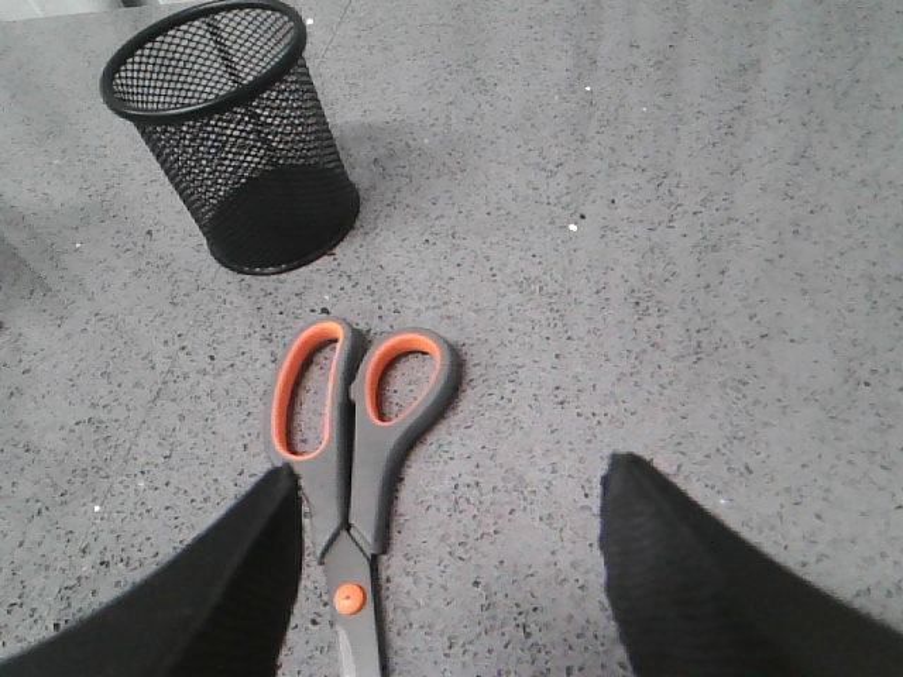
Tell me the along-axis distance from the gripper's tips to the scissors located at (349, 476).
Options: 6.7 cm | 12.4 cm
12.4 cm
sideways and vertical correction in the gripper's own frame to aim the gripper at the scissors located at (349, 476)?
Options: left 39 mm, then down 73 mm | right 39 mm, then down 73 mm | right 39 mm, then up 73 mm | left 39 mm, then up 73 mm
left 39 mm, then down 73 mm
